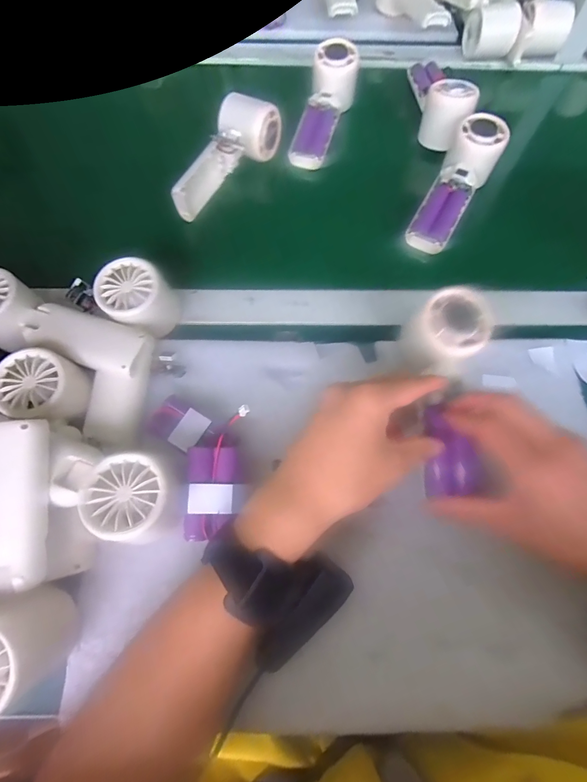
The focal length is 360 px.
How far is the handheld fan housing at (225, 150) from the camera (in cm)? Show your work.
Edge pixels: (261, 99), (190, 222)
Physical size: about 15.8 cm
Size in the image = sqrt((261 - 190)^2 + (222 - 99)^2) = 142 px
Distance = focal length * physical size / size in the image = 360 * 15.8 / 142 = 40.1 cm
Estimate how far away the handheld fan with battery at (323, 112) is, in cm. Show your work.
Edge pixels: (344, 38), (308, 170)
Physical size: about 17.0 cm
Size in the image = sqrt((344 - 308)^2 + (170 - 38)^2) = 137 px
Distance = focal length * physical size / size in the image = 360 * 17.0 / 137 = 44.7 cm
